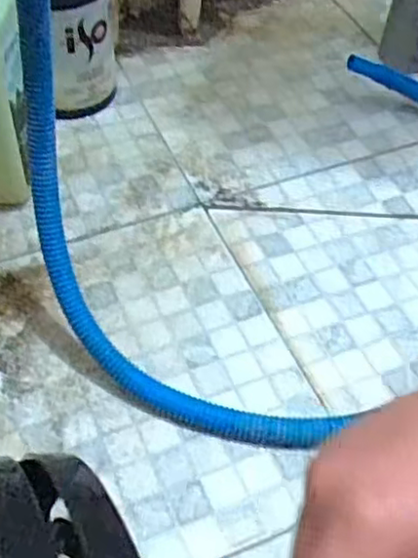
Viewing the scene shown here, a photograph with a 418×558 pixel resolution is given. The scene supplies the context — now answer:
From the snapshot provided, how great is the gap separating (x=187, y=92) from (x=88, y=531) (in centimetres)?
50.4

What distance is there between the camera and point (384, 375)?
55.0 cm

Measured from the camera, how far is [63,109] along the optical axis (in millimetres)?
699

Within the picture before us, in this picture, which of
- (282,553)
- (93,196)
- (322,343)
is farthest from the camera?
(93,196)

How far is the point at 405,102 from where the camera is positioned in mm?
741

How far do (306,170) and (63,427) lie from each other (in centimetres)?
34.7

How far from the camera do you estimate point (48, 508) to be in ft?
1.259

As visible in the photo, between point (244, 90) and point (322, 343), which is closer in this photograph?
point (322, 343)

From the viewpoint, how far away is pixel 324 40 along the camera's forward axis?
2.654 feet

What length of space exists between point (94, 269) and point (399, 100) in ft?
1.252

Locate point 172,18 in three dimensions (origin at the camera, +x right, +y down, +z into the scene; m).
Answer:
(-0.041, -0.298, 0.782)

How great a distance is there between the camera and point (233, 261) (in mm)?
615

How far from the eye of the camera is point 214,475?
49.1cm

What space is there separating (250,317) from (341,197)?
17.6 centimetres

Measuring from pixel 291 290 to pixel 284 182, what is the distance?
12.9cm

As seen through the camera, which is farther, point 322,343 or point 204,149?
point 204,149

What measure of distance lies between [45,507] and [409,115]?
556 millimetres

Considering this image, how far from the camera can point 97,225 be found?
2.057 ft

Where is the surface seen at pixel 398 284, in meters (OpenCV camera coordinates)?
(0.164, 0.005, 0.610)

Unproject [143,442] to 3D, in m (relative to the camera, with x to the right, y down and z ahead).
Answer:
(-0.048, 0.119, 0.501)

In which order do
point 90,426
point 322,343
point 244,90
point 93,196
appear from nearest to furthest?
point 90,426 < point 322,343 < point 93,196 < point 244,90

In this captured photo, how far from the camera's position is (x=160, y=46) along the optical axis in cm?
80.8

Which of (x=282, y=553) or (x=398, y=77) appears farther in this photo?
(x=398, y=77)
